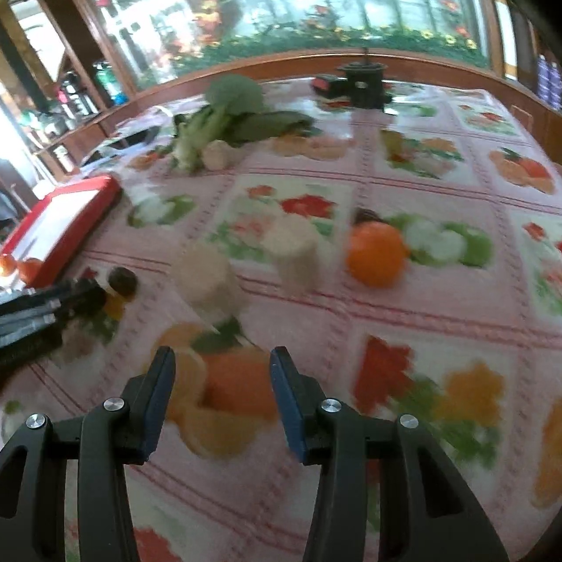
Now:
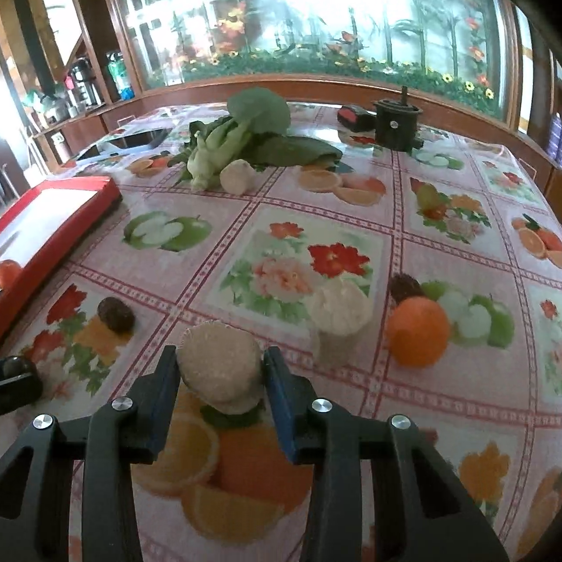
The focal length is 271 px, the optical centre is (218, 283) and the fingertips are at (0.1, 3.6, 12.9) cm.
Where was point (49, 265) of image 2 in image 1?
[65, 255]
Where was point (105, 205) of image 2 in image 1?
[109, 199]
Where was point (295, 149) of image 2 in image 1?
[269, 123]
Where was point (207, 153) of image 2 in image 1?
[189, 140]
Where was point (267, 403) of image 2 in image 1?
[245, 329]
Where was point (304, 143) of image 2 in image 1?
[277, 117]
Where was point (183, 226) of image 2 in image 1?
[175, 204]
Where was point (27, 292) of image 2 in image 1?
[49, 281]
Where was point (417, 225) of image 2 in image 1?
[385, 169]
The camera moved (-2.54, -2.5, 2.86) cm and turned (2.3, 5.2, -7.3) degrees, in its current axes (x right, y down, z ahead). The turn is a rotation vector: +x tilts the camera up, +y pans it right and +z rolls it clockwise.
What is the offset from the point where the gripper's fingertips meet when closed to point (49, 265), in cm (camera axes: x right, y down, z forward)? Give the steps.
In image 1: (65, 255)
Lens distortion: too large to triangulate
Estimated depth ≈ 20.4 cm
Right of the camera ≈ -14.9 cm
Down from the camera ≈ -1.6 cm
Offset = (right, down, depth) - fingertips = (-14.9, -1.6, 20.4) - (0.1, 3.6, 12.9) = (-15.0, -5.2, 7.5) cm
Is that point where the fingertips would close? no
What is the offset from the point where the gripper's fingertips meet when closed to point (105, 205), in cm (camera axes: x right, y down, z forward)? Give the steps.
In image 1: (109, 199)
Lens distortion: noticeable, but triangulation still works here
With the camera's turn undone = (109, 199) rotated by (-2.3, -5.2, 7.3) degrees = (92, 193)
Parallax in x = 92 - 105 = -13 px
Pixels from centre = 92 - 218 = -126 px
Depth = (focal length · move right - pixels from centre · move ahead) / parallax = (271 · (-2.54) - (-126) · 2.86) / (-13) = (-688.34 - (-360.36)) / (-13) = -327.98 / (-13) = 25.2 cm
Right of the camera ≈ -11.6 cm
Down from the camera ≈ -7.9 cm
Offset = (right, down, depth) - fingertips = (-11.6, -7.9, 25.2) - (0.1, 3.6, 12.9) = (-11.7, -11.5, 12.3) cm
Is that point where the fingertips would close? no
